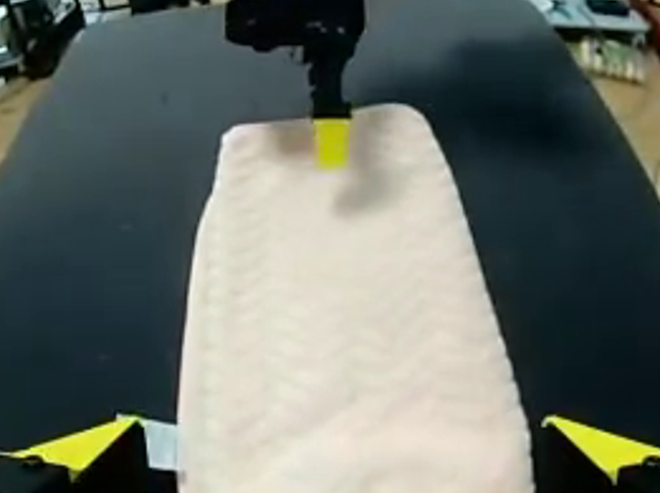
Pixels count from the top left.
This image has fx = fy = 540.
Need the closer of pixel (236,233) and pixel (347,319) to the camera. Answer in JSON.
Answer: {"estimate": "pixel (347,319)"}
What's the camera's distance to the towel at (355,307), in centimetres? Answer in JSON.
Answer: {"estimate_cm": 33.1}
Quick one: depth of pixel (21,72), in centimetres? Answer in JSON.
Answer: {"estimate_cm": 204.2}
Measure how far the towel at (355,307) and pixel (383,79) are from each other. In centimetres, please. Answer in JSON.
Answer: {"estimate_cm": 31.5}
